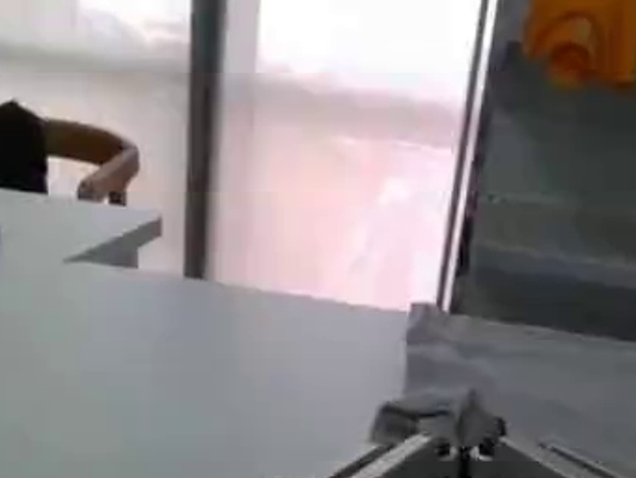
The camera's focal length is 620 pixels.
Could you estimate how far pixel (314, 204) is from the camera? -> 1.65 m
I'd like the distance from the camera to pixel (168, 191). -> 1.76 m
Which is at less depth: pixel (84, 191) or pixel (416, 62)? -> pixel (84, 191)
